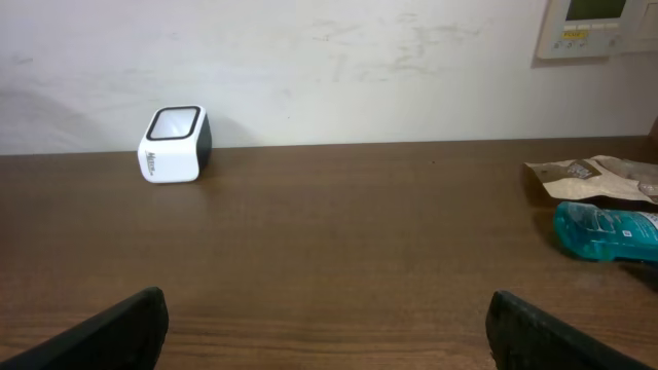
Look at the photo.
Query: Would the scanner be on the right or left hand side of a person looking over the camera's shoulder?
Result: left
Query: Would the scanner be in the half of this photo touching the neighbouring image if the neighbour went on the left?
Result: yes
